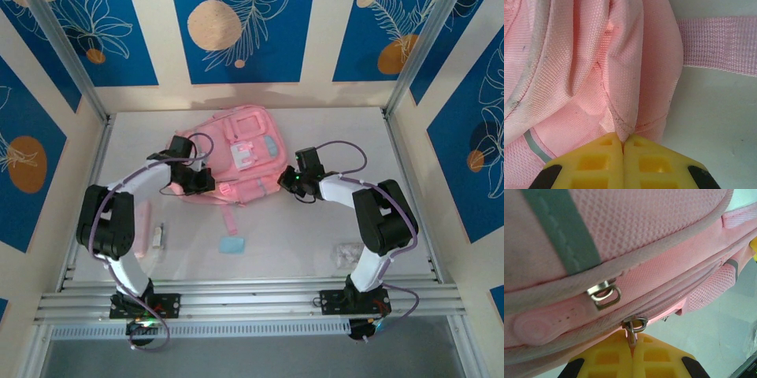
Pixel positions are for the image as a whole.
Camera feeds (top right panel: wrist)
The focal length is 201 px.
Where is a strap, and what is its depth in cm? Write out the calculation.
Position in the image: (729, 47)
Edge pixels: (731, 17), (731, 71)
Apparent span = 71 − 17 = 54 px
Real span ≈ 2.6 cm
Distance = focal length × real span ÷ apparent span = 201 × 2.6 ÷ 54 = 9.7 cm
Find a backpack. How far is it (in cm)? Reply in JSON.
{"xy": [562, 52], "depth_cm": 8.8}
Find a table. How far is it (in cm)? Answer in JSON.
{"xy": [725, 117], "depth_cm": 9.8}
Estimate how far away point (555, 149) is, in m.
0.12
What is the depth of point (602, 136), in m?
0.09
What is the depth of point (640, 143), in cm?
7.9
